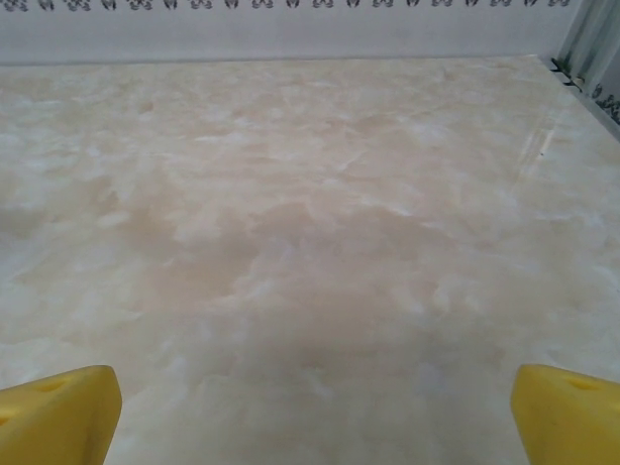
Input: Estimate, in the real 3D scene, the distance from the spot at [54, 216] to the spot at [161, 401]. No need to be exact. Write numbers in words.
Output: fifteen centimetres
Input: What's the depth of the spot at [485, 189] in this frame? No need to be exact. Write numbers in words.
Output: twenty-six centimetres
Input: Say whether the spot at [326, 440] sits closer to the lens than the spot at [54, 216] does. Write 1 for yes and 0 for no.
Output: 1
Input: Would you say the spot at [522, 150] or the spot at [195, 91] is farther from the camera?
Output: the spot at [195, 91]
Input: Check if the spot at [161, 401] is closer to camera than the spot at [70, 182]. Write 1 for yes and 0 for no.
Output: 1
Input: What's the distance between the spot at [70, 182] and the spot at [195, 91]? No need to be exact. Write numbers in words.
Output: fourteen centimetres
